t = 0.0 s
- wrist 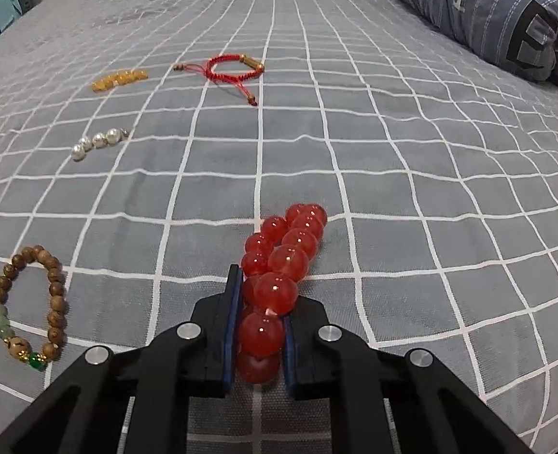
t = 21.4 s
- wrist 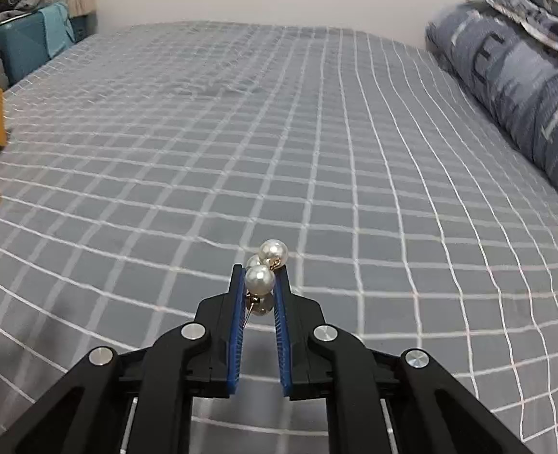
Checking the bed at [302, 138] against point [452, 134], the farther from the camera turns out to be point [452, 134].
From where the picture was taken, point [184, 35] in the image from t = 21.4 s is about 0.85 m away.
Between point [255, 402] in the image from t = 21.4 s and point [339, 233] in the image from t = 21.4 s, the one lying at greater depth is point [339, 233] in the image from t = 21.4 s.
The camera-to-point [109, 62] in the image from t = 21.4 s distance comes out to 0.71 m.
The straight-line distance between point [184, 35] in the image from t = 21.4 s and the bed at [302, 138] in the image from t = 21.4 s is 0.77 m.
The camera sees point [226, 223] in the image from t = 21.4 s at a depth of 0.28 m.
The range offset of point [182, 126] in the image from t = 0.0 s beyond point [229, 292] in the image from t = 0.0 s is 0.11 m.
